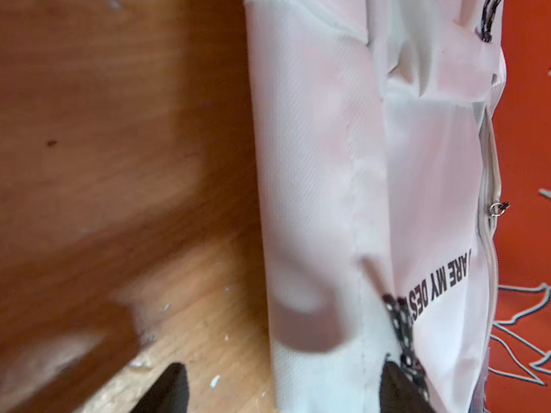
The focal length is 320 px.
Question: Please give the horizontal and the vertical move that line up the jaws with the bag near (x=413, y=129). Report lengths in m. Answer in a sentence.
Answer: The alignment correction needed for the bag in the gripper's own frame is 0.078 meters right and 0.039 meters up.

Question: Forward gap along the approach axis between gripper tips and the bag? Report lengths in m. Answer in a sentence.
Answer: In the pointing direction, the distance still to close between the jaws and the bag is 0.116 meters.

